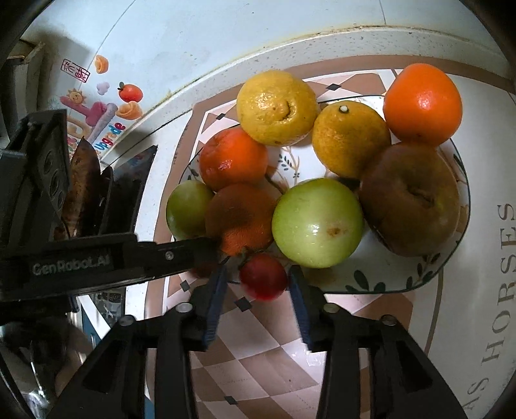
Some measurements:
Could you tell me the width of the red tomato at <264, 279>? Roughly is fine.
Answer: approximately 1 inch
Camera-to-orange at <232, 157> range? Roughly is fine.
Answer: approximately 6 inches
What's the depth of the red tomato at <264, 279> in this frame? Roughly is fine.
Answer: approximately 4 inches
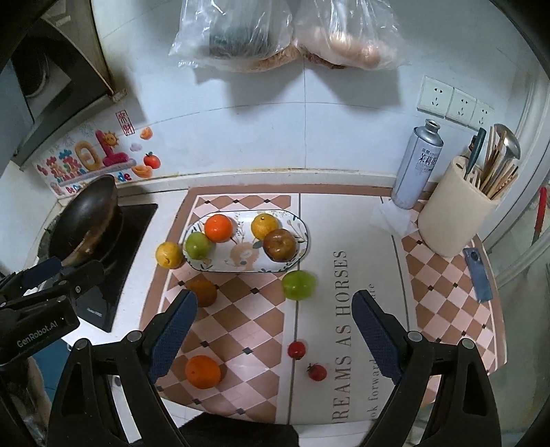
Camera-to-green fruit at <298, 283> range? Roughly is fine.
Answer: approximately 14 inches
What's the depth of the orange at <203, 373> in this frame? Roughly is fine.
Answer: approximately 11 inches
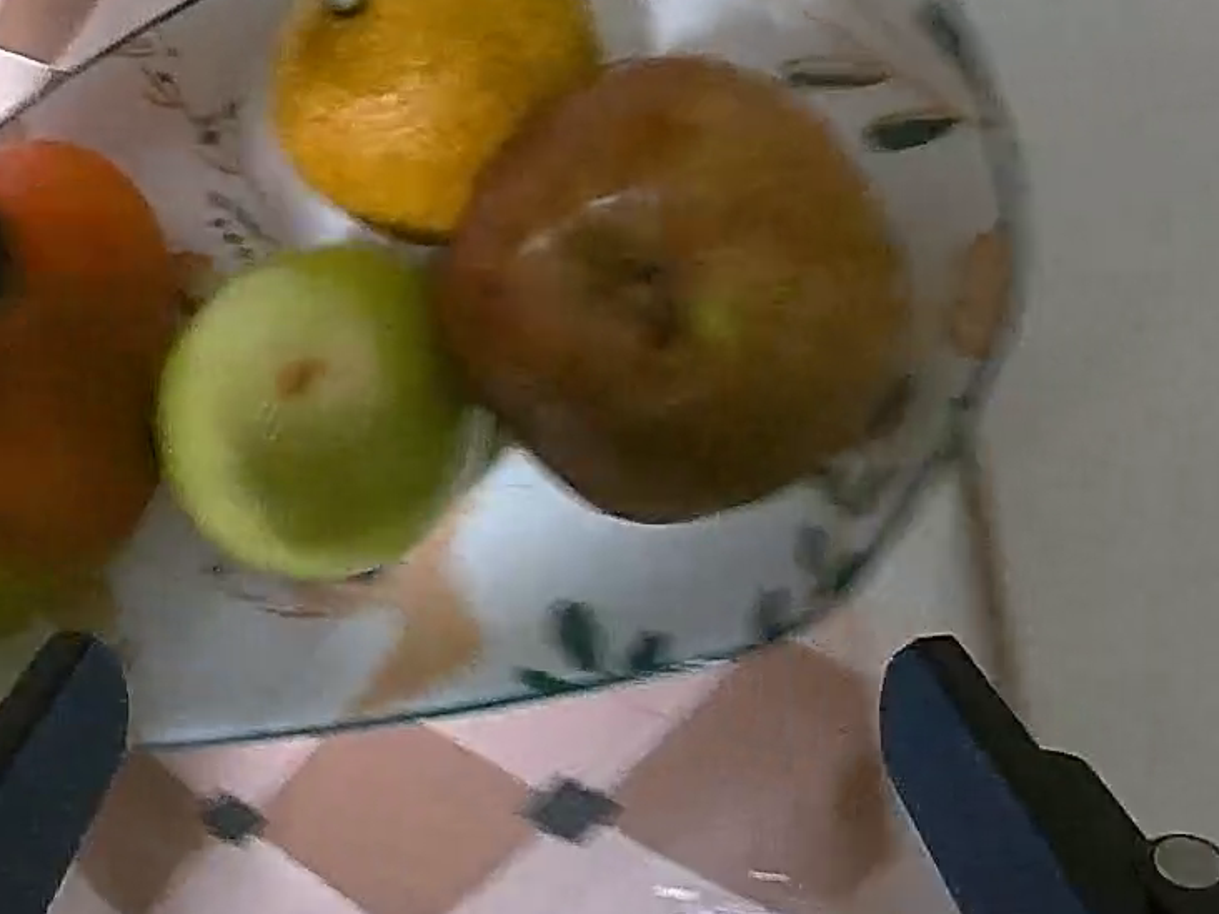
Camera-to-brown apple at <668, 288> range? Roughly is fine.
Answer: approximately 5 inches
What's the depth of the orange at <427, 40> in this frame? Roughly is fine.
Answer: approximately 6 inches
